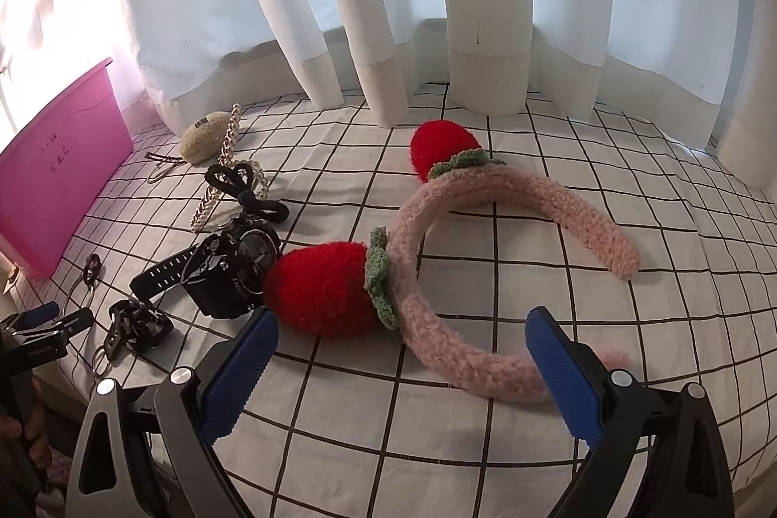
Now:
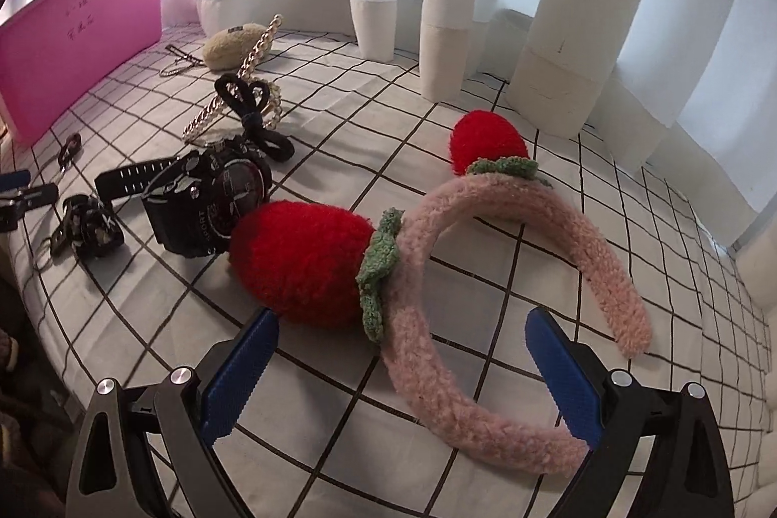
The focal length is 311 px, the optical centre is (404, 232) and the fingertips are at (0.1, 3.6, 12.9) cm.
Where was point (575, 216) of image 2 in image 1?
[534, 179]
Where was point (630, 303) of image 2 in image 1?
[607, 233]
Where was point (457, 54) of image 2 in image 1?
[393, 81]
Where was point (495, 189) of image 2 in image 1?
[454, 184]
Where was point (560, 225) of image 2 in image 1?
[524, 191]
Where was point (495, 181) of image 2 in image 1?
[452, 178]
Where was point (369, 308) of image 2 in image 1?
[380, 305]
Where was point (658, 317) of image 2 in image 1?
[646, 235]
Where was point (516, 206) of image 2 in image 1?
[479, 190]
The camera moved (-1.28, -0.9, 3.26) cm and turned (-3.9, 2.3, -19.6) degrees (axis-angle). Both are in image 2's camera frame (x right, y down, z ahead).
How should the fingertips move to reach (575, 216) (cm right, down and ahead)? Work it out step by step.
Same point in image 1: (534, 179)
Lens distortion: too large to triangulate
Depth by eye: about 16.4 cm
Right of the camera: about 10.2 cm
Down from the camera: about -0.9 cm
From the fingertips = (right, down, depth) - fingertips = (10.2, -0.9, 16.4) - (0.1, 3.6, 12.9) = (10.1, -4.5, 3.5) cm
Between the fingers? no
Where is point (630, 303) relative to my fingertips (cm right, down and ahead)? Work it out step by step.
Same point in image 1: (607, 233)
Lens distortion: too large to triangulate
Depth by eye: about 14.0 cm
Right of the camera: about 13.0 cm
Down from the camera: about 4.1 cm
From the fingertips = (right, down, depth) - fingertips = (13.0, 4.1, 14.0) - (0.1, 3.6, 12.9) = (12.9, 0.5, 1.1) cm
Between the fingers? no
